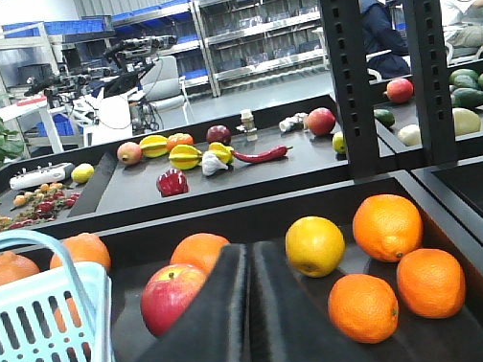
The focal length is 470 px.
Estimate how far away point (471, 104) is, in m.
1.231
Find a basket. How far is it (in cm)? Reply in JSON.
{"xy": [10, 356], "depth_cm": 50.0}
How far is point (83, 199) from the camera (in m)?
1.156
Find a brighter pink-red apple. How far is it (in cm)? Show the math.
Position in the image: (172, 289)
Edge pixels: (145, 323), (190, 265)
Span in the image = √((190 − 145)² + (323 − 265)²) = 73 px
True span ≈ 8.5 cm
Depth = focal length × true span ÷ span in the image = 470 × 8.5 ÷ 73 = 54.7 cm
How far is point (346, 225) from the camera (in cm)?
78.6
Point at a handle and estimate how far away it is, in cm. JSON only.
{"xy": [3, 239], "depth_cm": 34.9}
